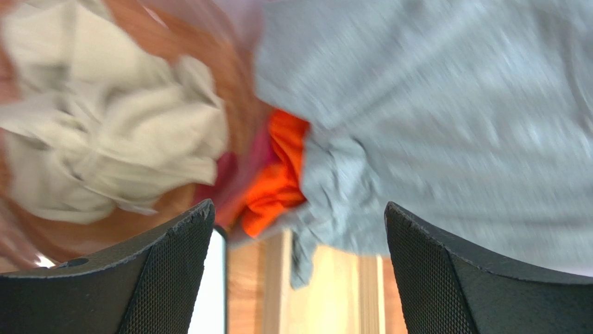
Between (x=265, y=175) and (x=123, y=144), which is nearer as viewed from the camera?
(x=123, y=144)

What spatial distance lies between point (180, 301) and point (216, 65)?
0.484m

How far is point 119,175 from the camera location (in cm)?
35.8

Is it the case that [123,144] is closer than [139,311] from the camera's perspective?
No

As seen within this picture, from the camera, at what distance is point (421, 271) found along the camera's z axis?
0.104 meters

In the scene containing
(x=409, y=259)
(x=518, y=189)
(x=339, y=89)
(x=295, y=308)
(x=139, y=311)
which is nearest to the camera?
(x=139, y=311)

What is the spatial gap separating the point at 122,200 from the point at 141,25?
277 millimetres

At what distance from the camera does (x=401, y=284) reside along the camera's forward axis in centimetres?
12.5

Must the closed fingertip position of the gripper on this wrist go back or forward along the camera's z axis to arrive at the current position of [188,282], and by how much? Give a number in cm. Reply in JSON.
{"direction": "back", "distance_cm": 3.3}

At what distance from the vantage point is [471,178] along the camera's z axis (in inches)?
15.50

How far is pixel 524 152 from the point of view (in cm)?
30.7

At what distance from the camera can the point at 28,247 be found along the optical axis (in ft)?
1.111

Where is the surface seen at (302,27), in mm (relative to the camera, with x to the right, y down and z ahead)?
(2, -134, 282)

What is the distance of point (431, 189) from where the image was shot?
43.8 cm

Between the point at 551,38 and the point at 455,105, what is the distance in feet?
0.256

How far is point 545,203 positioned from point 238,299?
0.434 meters

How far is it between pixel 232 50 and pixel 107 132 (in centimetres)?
26.7

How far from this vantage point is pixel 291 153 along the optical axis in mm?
412

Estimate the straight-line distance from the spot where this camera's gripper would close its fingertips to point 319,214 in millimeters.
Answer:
286

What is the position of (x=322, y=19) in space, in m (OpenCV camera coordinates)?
(0.019, -0.136, 0.271)

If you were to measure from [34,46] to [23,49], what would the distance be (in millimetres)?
11

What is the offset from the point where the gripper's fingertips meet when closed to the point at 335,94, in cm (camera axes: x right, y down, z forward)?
(3.4, -9.2, 14.0)

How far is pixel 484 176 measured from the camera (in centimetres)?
36.1

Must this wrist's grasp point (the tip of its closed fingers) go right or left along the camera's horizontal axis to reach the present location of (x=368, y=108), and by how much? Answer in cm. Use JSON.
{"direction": "right", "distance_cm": 6.4}

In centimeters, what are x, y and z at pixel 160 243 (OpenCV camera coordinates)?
(-4.4, 2.3, 9.3)

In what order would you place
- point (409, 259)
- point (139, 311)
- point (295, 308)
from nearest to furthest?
point (139, 311) → point (409, 259) → point (295, 308)

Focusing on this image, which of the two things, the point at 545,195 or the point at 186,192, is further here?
the point at 186,192
